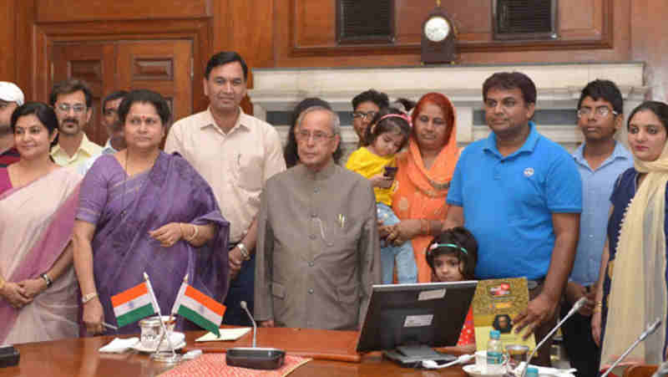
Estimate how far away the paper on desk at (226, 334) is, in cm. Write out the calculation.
Edges: (195, 340), (251, 328)
Physical size: about 18.5 cm
Size in the image = sqrt((251 - 195)^2 + (340 - 328)^2) = 57 px
Focal length: about 780 px
Distance from the camera = focal length * physical size / size in the image = 780 * 18.5 / 57 = 253.2 cm
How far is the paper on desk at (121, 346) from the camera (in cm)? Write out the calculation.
Edges: (99, 348), (134, 347)
Physical size: about 10.6 cm
Size in the image = sqrt((134 - 99)^2 + (348 - 347)^2) = 35 px
Distance from the camera = focal length * physical size / size in the image = 780 * 10.6 / 35 = 236.2 cm
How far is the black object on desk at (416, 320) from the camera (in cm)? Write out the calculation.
Edges: (356, 351), (477, 281)
Physical size: about 39.8 cm
Size in the image = sqrt((477 - 356)^2 + (351 - 281)^2) = 140 px
Distance from the camera = focal length * physical size / size in the image = 780 * 39.8 / 140 = 221.7 cm
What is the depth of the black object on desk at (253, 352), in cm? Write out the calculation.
Edges: (245, 301), (245, 368)
Physical size: about 18.4 cm
Size in the image = 368 - 301 = 67 px
Distance from the camera = focal length * physical size / size in the image = 780 * 18.4 / 67 = 214.2 cm
